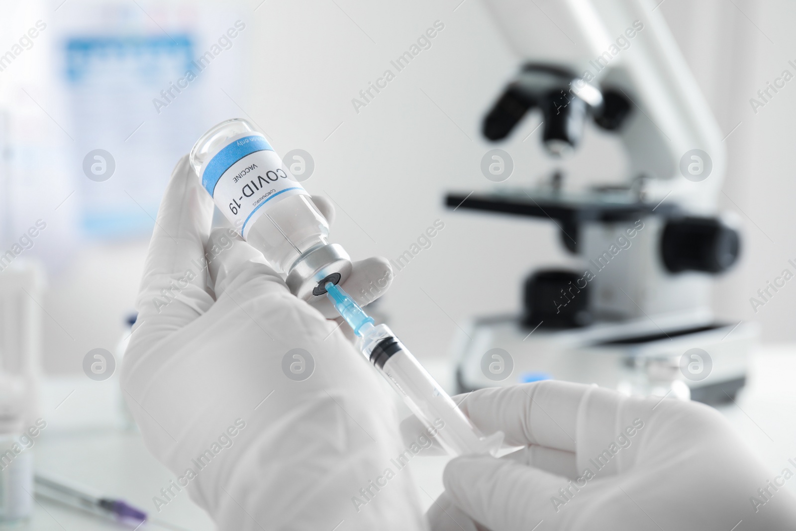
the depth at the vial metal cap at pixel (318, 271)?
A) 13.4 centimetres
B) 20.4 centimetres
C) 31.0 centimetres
C)
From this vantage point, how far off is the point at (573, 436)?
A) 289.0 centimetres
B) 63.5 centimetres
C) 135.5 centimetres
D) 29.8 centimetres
D)
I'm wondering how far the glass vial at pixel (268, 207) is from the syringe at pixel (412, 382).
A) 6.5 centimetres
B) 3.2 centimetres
A)
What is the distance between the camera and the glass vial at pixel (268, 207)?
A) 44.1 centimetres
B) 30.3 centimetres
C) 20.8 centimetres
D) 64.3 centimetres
B)
